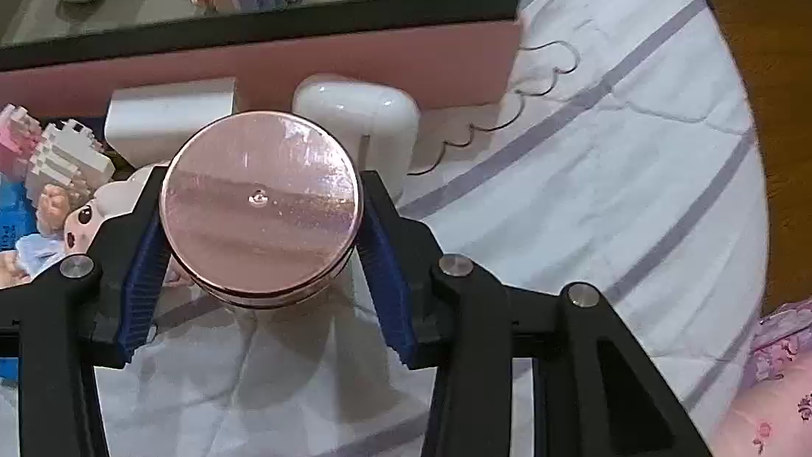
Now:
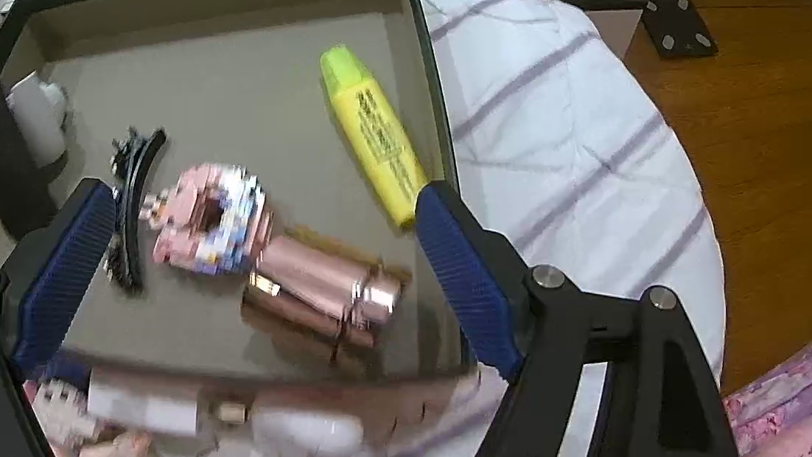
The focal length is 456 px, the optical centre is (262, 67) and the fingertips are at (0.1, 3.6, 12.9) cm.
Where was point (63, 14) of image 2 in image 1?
out of view
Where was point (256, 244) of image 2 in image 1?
out of view
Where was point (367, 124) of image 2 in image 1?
out of view
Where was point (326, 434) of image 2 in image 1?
[380, 107]
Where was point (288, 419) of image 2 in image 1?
[334, 92]
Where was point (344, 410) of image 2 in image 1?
[394, 86]
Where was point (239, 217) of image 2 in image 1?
out of view
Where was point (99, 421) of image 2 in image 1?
[116, 157]
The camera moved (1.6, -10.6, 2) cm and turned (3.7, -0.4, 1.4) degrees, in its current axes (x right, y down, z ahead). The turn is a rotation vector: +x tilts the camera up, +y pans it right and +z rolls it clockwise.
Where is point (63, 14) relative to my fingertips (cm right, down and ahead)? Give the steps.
In image 1: out of view, so can't triangulate
Depth ≈ 31.9 cm
Right of the camera ≈ -15.0 cm
Down from the camera ≈ -4.0 cm
Offset = (right, down, depth) − fingertips = (-15.0, -4.0, 31.9) − (0.1, 3.6, 12.9) = (-15.1, -7.6, 19.0) cm
Between the fingers? no
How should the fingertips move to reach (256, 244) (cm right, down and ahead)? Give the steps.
In image 1: out of view, so can't triangulate
Depth ≈ 18.6 cm
Right of the camera ≈ -0.3 cm
Down from the camera ≈ 7.6 cm
Offset = (right, down, depth) − fingertips = (-0.3, 7.6, 18.6) − (0.1, 3.6, 12.9) = (-0.4, 4.0, 5.7) cm
Between the fingers? no
